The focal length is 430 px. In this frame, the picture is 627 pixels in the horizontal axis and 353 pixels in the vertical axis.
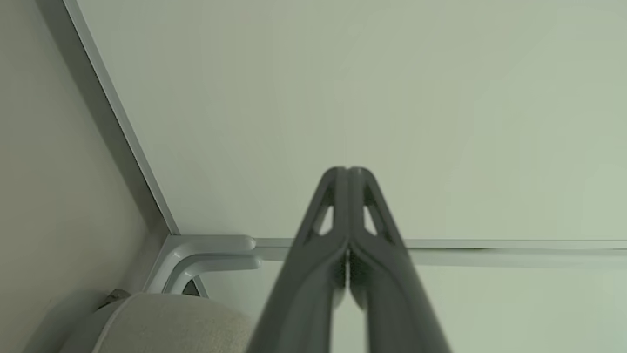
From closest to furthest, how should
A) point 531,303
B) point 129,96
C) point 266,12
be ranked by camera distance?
point 266,12, point 129,96, point 531,303

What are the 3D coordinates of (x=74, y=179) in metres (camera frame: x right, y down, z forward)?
(-0.417, 0.004, 0.754)

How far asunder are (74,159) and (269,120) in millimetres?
355

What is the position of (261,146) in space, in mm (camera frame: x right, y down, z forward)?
(-89, -52, 748)

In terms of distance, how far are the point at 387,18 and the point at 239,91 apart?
0.257 m

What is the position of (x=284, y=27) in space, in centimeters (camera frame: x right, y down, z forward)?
(-4.1, -21.8, 62.6)

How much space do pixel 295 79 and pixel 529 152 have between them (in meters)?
0.407

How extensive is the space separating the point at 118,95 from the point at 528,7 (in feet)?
2.103

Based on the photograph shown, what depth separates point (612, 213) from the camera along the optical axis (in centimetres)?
73.3

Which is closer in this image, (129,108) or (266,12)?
(266,12)

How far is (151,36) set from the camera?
65.2cm

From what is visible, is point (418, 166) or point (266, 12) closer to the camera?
point (266, 12)

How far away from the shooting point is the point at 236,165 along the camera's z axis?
30.50 inches

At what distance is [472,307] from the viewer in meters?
0.876

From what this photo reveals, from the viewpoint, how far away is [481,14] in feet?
1.910

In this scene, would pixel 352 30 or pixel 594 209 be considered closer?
pixel 352 30

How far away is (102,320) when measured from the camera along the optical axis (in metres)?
0.729

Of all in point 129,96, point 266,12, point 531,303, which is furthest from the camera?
point 531,303

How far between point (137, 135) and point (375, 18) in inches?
17.87

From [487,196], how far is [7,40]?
0.810 m

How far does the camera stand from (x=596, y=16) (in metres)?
0.557

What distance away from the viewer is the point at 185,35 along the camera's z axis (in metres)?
0.645

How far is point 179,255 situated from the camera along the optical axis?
0.917m
